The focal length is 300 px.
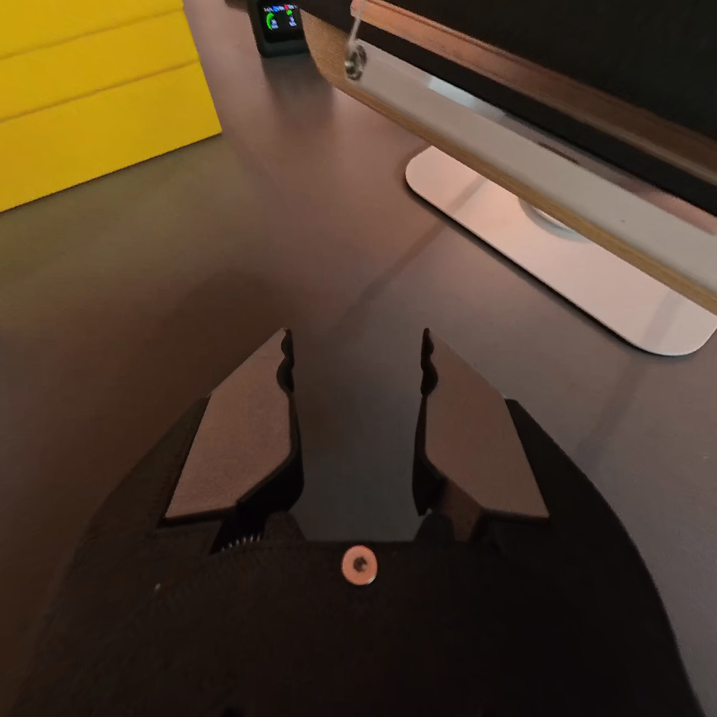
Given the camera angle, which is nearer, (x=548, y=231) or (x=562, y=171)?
(x=562, y=171)

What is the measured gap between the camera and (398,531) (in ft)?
0.466

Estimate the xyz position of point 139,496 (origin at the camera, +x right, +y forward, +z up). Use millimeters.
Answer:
(-46, 64, -29)

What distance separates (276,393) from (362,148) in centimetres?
25.2

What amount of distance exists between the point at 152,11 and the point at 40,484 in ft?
0.943

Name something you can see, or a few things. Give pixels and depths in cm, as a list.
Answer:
- small lit display [281,27]: 29.7 cm
- dark table [232,271]: 20.7 cm
- yellow box [93,97]: 20.7 cm

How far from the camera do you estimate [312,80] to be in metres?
0.300

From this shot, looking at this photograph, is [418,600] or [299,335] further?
[299,335]

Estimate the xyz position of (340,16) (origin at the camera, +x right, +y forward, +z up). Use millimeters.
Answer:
(-9, 147, 167)

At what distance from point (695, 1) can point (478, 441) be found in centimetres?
13.8

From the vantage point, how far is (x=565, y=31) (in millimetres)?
102

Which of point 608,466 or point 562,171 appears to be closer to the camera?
point 562,171

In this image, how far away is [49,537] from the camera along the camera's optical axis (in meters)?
0.145

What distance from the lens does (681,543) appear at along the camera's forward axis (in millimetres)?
137

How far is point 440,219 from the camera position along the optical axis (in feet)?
0.726

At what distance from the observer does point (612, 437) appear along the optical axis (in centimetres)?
15.6

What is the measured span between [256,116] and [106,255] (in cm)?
18.5

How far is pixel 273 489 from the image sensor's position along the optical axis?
0.220 ft
